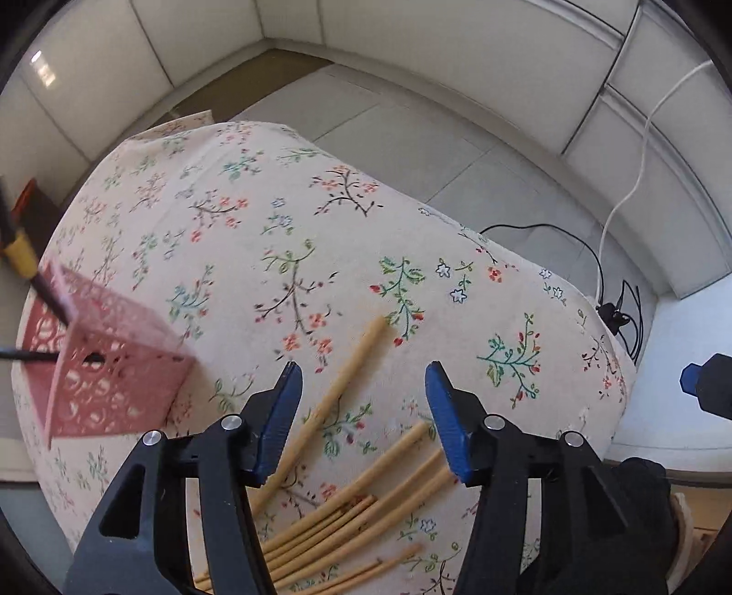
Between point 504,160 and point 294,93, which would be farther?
point 294,93

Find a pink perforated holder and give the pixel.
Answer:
(104, 380)

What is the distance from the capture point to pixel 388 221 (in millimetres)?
184

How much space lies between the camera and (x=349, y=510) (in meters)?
0.130

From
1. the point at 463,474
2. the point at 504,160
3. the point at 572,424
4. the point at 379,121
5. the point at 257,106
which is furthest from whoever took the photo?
the point at 257,106

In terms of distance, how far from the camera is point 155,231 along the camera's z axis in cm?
19.6

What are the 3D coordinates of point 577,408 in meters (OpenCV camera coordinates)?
(0.142, 0.073, 0.139)

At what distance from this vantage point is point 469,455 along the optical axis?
68 mm

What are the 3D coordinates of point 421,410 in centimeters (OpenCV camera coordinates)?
(3.1, 6.2, 14.8)

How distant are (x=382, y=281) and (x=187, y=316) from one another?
13.8cm

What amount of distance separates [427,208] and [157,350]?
20.0cm

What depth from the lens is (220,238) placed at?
18.8 cm

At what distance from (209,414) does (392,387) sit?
118mm

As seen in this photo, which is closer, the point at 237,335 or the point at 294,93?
the point at 237,335

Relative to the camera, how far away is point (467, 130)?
1.848 feet

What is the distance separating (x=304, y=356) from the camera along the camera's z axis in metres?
0.160

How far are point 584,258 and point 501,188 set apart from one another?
0.232 metres

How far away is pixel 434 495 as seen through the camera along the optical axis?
131mm

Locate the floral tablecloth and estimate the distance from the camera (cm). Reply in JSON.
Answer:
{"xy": [275, 229], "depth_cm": 18.7}
